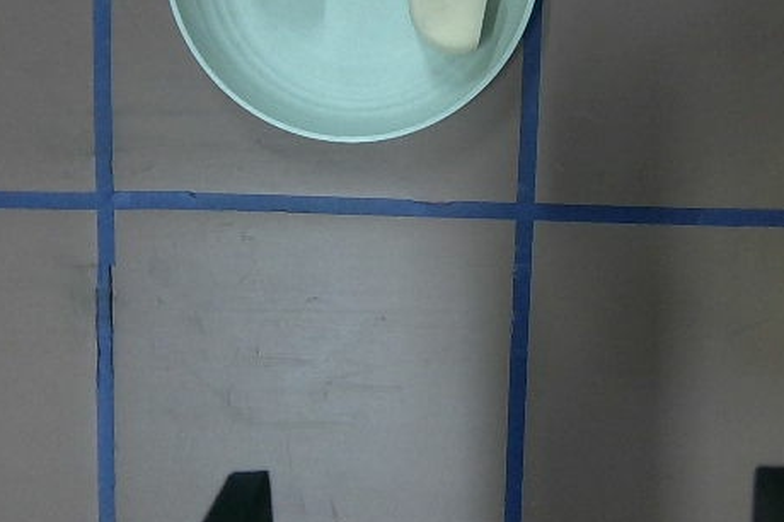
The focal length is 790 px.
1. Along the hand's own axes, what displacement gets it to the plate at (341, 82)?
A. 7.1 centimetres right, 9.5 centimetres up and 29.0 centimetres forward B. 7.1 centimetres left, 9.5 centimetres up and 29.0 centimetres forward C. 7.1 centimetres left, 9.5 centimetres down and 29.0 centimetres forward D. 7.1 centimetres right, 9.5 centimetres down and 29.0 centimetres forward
B.
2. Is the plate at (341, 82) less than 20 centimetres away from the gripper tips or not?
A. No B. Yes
A.
